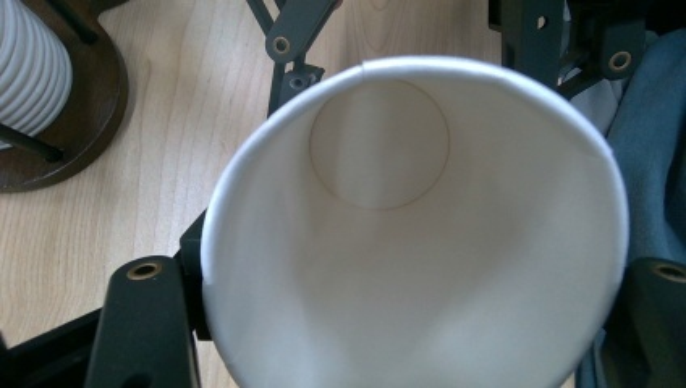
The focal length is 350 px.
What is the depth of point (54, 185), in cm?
17.8
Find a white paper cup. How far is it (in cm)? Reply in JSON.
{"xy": [414, 228], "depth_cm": 12.9}
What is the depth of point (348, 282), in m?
0.11
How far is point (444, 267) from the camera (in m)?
0.10
